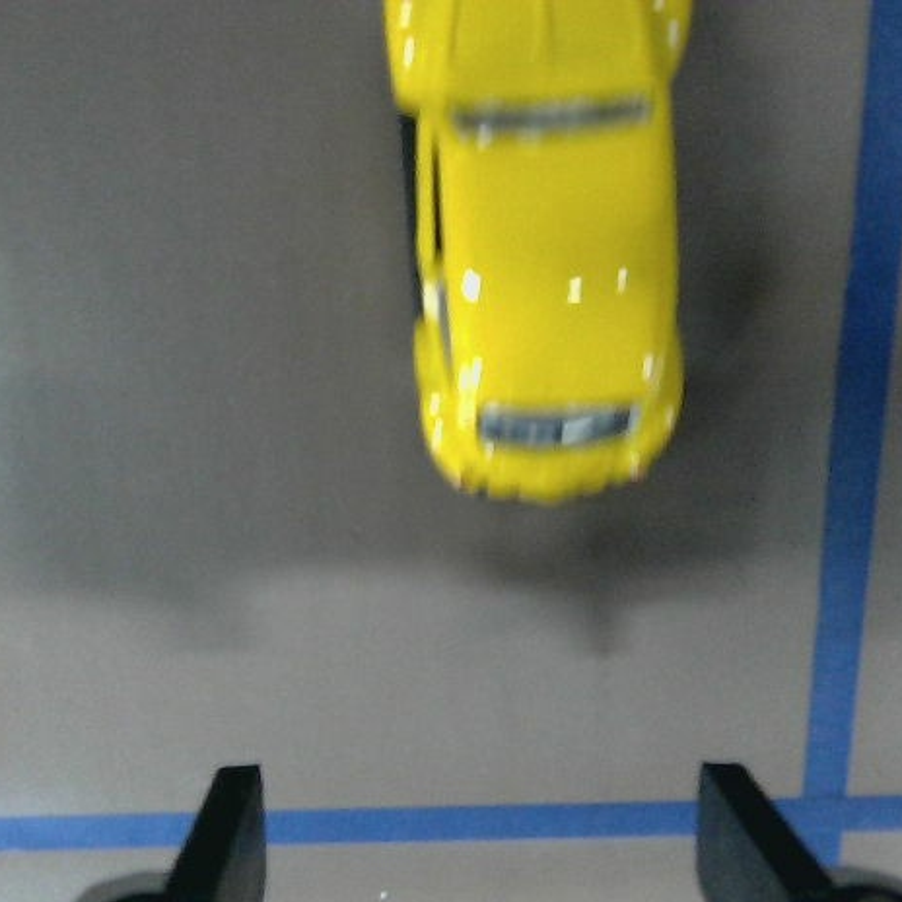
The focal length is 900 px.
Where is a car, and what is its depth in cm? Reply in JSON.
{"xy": [535, 102], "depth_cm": 14.0}
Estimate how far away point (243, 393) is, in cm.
19.2
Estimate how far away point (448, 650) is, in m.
0.209
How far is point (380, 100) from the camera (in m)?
0.173
